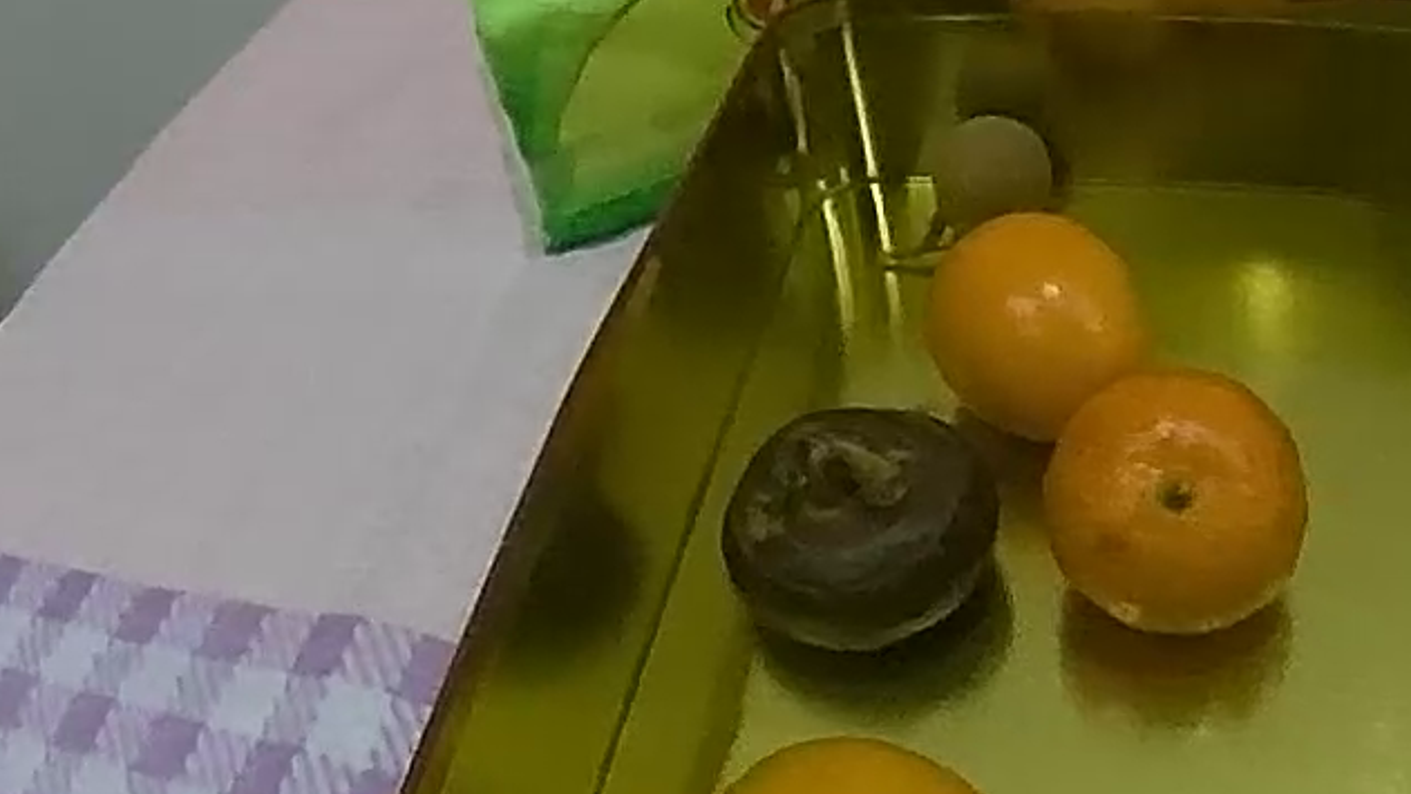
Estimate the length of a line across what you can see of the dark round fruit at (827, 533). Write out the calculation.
Real size ≈ 4.3 cm
Edge pixels: (721, 533), (998, 533)
Apparent size = 998 − 721 = 277 px
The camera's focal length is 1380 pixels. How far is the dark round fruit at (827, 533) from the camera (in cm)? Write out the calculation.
Depth = focal length × real size / apparent size = 1380 × 4.3 / 277 = 21.4 cm
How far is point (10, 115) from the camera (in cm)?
77.4
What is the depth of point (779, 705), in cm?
21.4
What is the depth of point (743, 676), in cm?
21.8
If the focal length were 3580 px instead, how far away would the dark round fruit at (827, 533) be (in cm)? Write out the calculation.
Depth = focal length × real size / apparent size = 3580 × 4.3 / 277 = 55.6 cm
